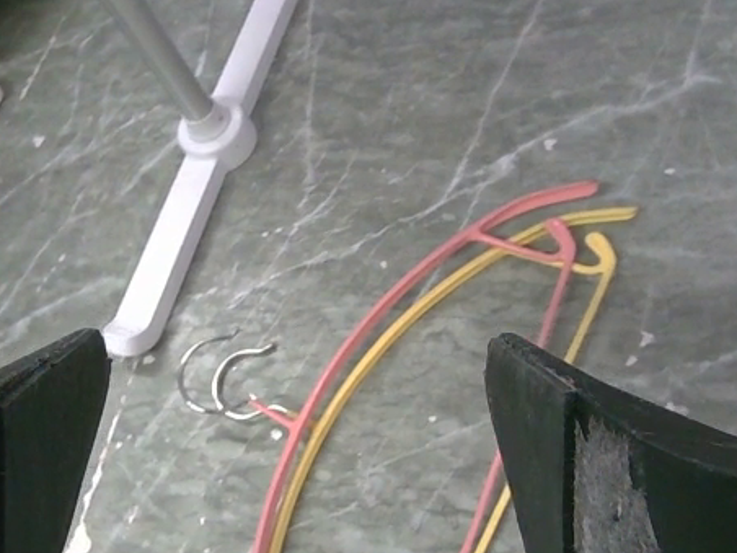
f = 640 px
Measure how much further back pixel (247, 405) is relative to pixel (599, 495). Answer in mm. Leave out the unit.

323

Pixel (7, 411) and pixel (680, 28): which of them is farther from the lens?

pixel (680, 28)

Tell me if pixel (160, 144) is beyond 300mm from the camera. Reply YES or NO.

YES.

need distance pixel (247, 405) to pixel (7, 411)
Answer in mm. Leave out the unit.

324

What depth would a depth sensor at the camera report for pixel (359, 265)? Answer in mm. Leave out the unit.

440

